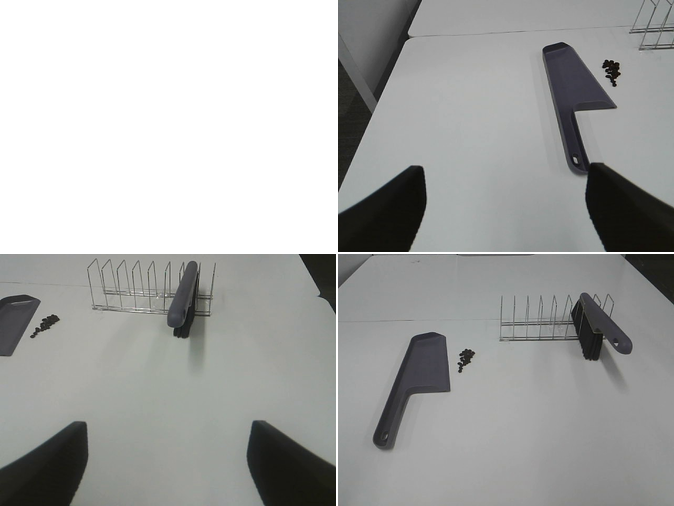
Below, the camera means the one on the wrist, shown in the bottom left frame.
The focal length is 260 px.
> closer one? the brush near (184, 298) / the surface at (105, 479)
surface at (105, 479)
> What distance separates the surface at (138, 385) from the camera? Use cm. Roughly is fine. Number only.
48
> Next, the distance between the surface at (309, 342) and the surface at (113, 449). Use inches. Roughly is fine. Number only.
18
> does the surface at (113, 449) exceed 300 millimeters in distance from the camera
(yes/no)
Yes
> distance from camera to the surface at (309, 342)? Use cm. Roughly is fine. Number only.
56
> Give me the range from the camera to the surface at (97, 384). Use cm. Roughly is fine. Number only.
48
